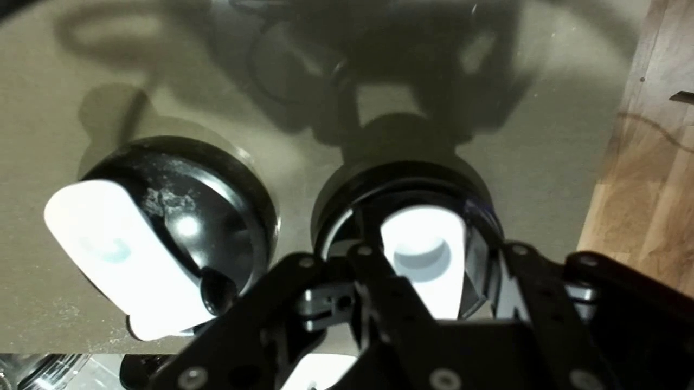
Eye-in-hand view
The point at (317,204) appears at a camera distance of 205 millimetres.
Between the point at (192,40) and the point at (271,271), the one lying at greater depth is the point at (192,40).
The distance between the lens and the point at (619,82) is 182 millimetres.
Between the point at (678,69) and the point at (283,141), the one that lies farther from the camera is the point at (678,69).
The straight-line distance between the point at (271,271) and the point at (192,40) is 115 millimetres.
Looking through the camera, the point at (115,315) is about 229 millimetres away.
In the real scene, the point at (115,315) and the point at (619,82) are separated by 289 millimetres, point to point.
